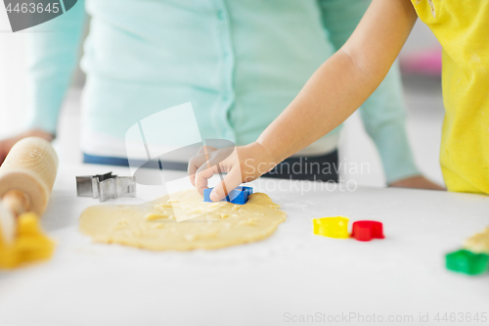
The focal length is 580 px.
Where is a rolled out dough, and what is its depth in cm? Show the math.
Pixel: (185, 232)
Edges: (79, 226), (285, 218)
Apparent span = sqrt((285 - 79)^2 + (226 - 218)^2) = 206 px
Physical span ≈ 25.0 cm
Distance from the camera = focal length * physical span / apparent span = 580 * 25.0 / 206 = 70.4 cm
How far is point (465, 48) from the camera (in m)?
0.791
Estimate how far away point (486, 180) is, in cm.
84.5
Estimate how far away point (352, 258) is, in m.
0.619
